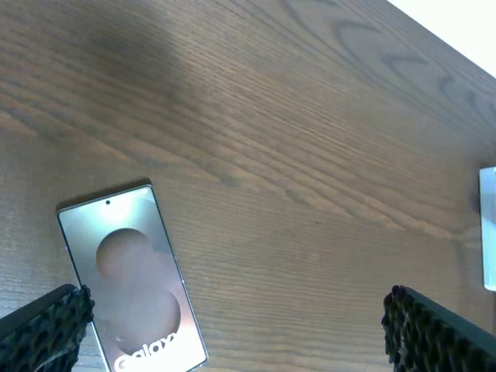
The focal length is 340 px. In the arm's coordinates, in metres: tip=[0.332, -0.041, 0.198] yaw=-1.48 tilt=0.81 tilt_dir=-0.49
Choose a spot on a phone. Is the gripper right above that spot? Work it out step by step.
Phone: at (147, 330)
Spot straight below the gripper: (109, 270)
Error right in the picture ≈ 0.034 m
Error up in the picture ≈ -0.048 m
Picture right, in the arm's axes = (cos(yaw), sin(yaw)) = (cos(-1.48), sin(-1.48)) = (0.091, -0.996)
Picture up, in the arm's axes = (-sin(yaw), cos(yaw)) = (0.996, 0.091)
Move = error right × picture right + error up × picture up = 0.034 × (0.091, -0.996) + (-0.048) × (0.996, 0.091) = (-0.045, -0.038) m
New position = tip + move = (0.332, -0.041) + (-0.045, -0.038) = (0.287, -0.079) m
Distance to move = √((-0.045)² + (-0.038)²) = 0.059 m
Lined up (within 0.02 m)? 0.059 ≥ 0.02, so no
